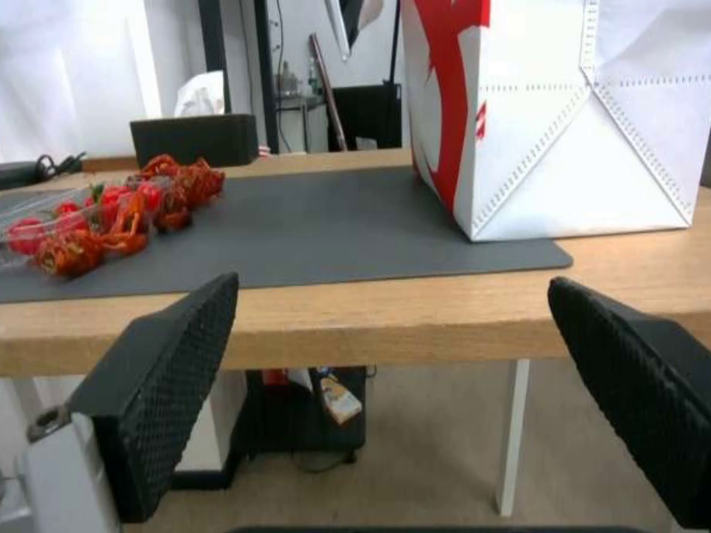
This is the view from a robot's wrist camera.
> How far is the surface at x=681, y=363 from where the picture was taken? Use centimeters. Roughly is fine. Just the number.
7
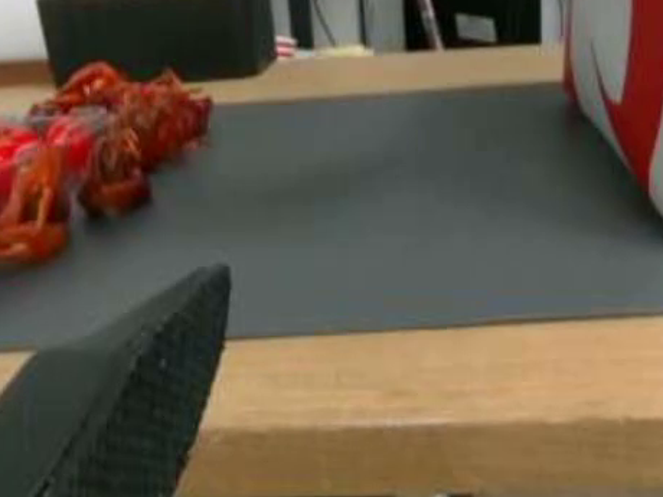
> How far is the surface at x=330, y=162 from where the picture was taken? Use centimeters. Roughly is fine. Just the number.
48
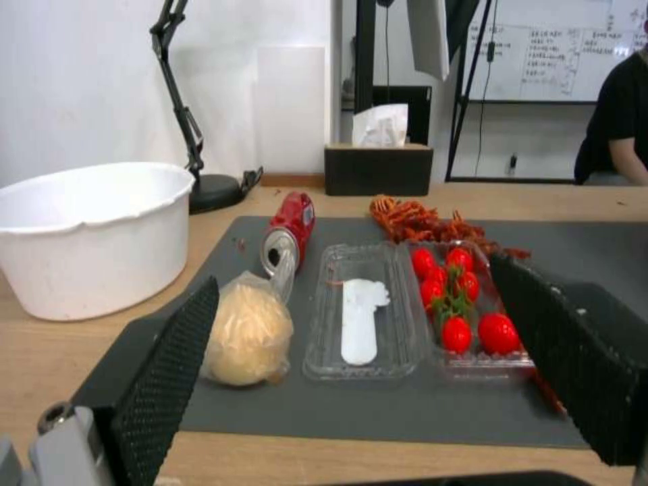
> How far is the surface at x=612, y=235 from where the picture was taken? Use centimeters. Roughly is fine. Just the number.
55
